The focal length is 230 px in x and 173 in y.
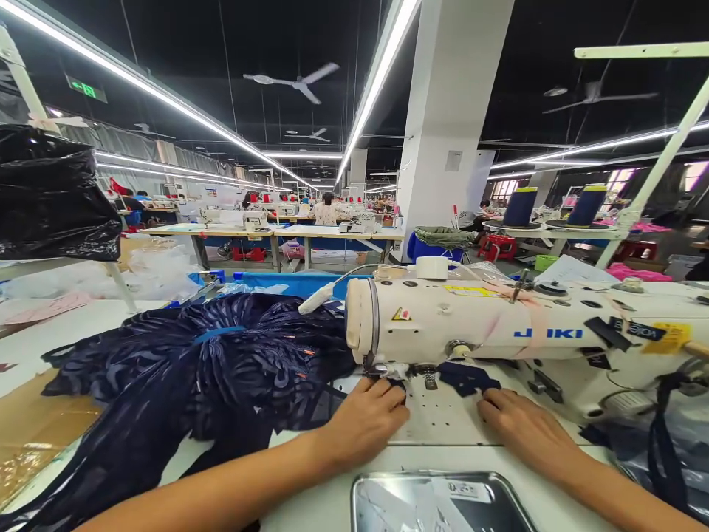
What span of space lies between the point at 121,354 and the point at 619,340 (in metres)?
0.613

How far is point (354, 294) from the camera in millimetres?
255

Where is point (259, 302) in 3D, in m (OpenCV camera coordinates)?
(-0.203, 0.103, 0.492)

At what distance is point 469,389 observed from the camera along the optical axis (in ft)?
1.266

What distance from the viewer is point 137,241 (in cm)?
95.7

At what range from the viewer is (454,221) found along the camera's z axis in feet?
9.932

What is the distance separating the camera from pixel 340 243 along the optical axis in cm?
251.0

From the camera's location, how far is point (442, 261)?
0.320 meters

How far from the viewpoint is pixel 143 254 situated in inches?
26.60

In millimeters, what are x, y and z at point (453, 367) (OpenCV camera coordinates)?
(174, 238, 423)

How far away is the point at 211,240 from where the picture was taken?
2305 mm

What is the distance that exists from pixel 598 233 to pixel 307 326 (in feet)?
2.315

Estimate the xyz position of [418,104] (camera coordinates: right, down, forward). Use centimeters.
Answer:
(63.1, -211.6, 235.1)

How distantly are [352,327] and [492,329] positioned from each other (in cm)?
14.4

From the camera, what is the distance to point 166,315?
407 mm

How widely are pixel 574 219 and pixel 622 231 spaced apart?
107 millimetres

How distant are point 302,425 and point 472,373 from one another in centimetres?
29.6
